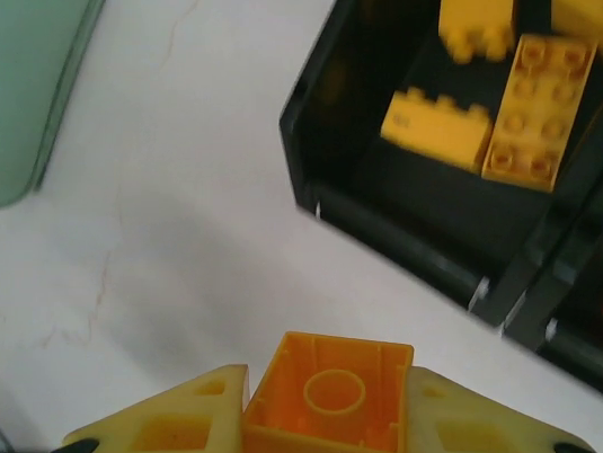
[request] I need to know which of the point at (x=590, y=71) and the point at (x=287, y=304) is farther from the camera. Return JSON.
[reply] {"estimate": "point at (x=287, y=304)"}
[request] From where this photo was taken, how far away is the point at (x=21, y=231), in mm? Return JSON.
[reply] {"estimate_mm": 435}
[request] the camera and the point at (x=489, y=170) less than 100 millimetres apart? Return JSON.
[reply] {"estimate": false}
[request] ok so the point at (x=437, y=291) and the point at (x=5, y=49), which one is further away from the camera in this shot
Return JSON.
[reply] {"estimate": "point at (x=5, y=49)"}
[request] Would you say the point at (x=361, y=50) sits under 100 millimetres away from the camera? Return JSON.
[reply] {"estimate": false}
